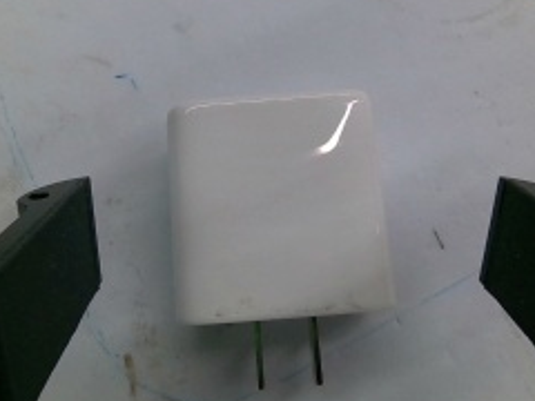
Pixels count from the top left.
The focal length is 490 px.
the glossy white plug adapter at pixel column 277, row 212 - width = 4.5 centimetres
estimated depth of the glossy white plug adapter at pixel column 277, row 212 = 10.2 centimetres
